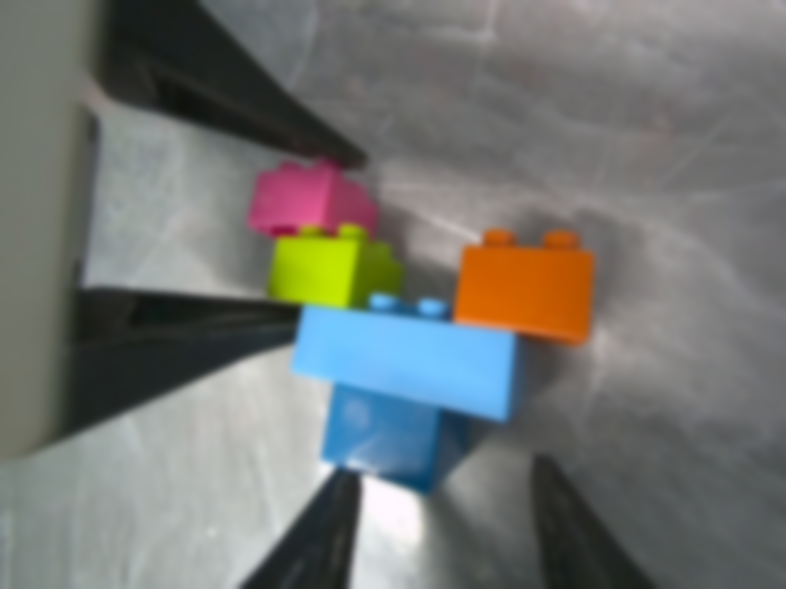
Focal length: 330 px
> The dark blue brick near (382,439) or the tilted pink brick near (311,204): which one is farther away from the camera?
the tilted pink brick
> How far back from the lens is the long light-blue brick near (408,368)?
approx. 3.1 inches
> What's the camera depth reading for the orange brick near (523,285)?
approx. 3.1 inches
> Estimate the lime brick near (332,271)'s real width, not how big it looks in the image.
approx. 1.0 inches
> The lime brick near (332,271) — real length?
approx. 1.6 inches
